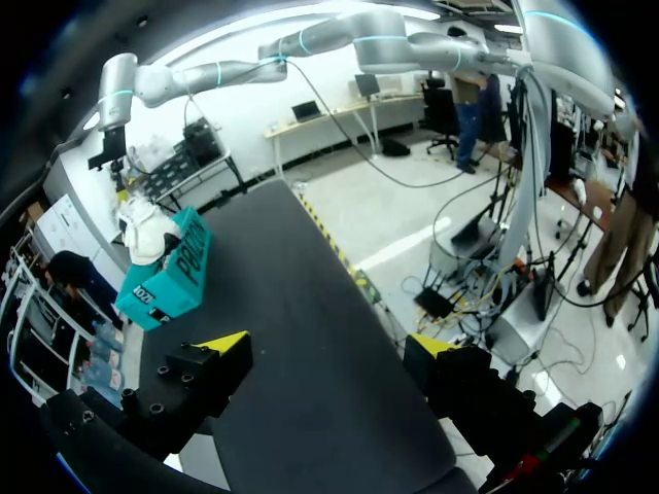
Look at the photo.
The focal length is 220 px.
What's the distance from my viewpoint to the spot at (492, 160)?
A: 11 ft B: 7 ft
B
the depth at the spot at (395, 242)?
A: 11 ft B: 5 ft
B
The spot at (408, 277) or the spot at (253, 107): which one is nearer the camera?
A: the spot at (253, 107) B: the spot at (408, 277)
B
How far from the camera would you say the spot at (333, 139) is?
A: 18 ft B: 11 ft
B
Report the depth value at the spot at (257, 131).
A: 9 ft B: 14 ft
A
